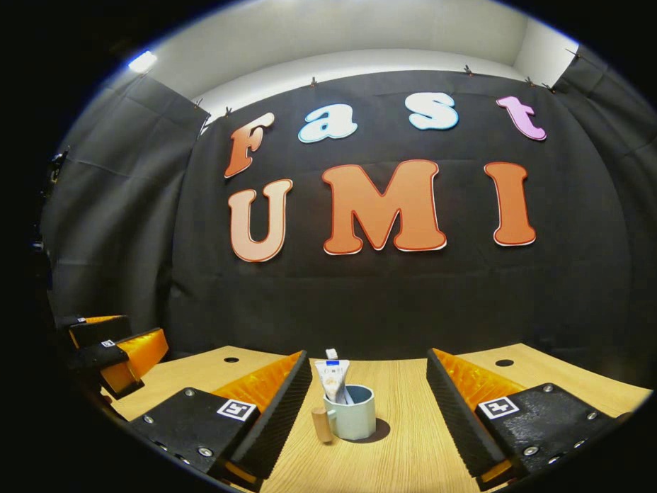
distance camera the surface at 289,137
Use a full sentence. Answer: The surface at 289,137 lies at roughly 79.7 cm from the camera.
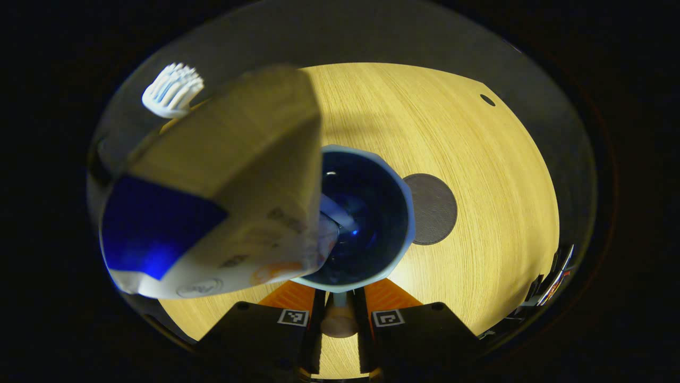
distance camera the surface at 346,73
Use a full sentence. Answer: The surface at 346,73 lies at roughly 30.7 cm from the camera.
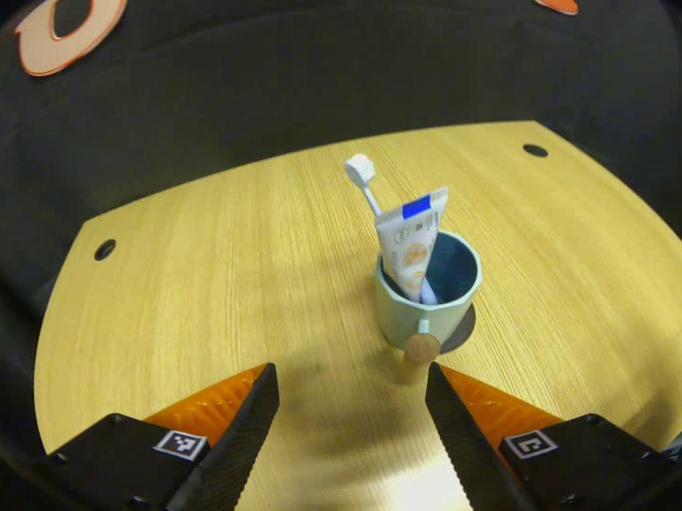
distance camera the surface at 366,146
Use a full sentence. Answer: The surface at 366,146 lies at roughly 47.7 cm from the camera.
